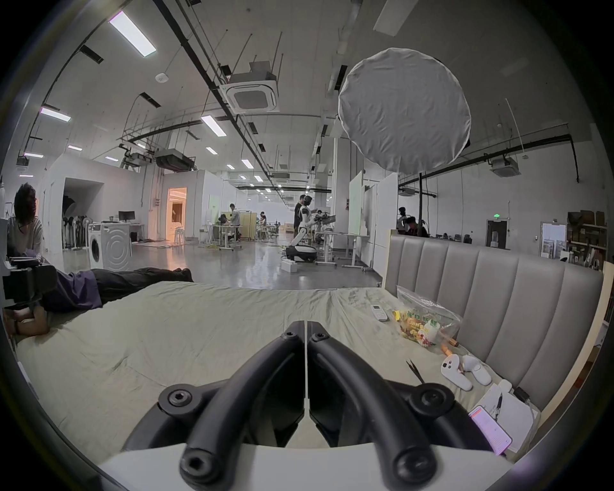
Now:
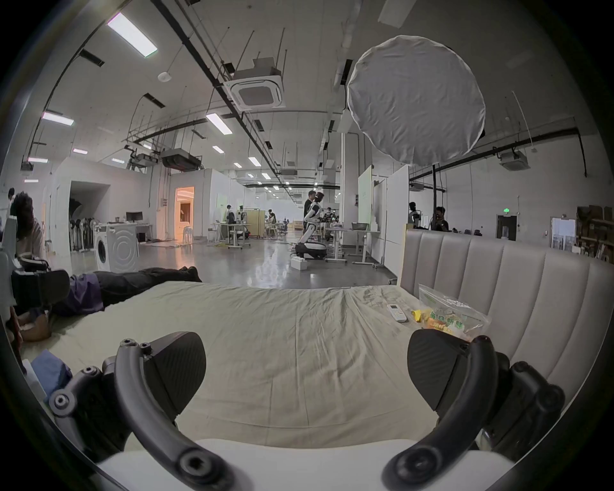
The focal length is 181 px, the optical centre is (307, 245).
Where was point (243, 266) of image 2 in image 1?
[234, 267]
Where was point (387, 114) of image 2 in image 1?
[376, 125]
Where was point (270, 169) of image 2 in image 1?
[262, 171]
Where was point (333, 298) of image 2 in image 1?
[319, 298]
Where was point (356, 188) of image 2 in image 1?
[347, 193]
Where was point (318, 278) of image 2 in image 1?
[308, 281]
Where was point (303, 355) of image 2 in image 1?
hidden
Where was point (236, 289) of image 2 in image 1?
[228, 289]
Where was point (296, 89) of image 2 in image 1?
[291, 93]
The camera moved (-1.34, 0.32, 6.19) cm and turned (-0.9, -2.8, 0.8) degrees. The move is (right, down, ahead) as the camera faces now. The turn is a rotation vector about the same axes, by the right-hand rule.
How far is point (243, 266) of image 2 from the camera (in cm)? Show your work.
Same point in image 1: (234, 267)
Lens distortion: small
Corrected for the turn = (234, 267) rotated by (0.9, 2.8, -0.8) degrees = (244, 265)
Parallax in x = 244 - 243 = 1 px, too small to triangulate
Depth by eye ≈ 341.7 cm
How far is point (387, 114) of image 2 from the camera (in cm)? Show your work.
Same point in image 1: (376, 125)
Lens distortion: too large to triangulate
Depth by eye ≈ 83.3 cm
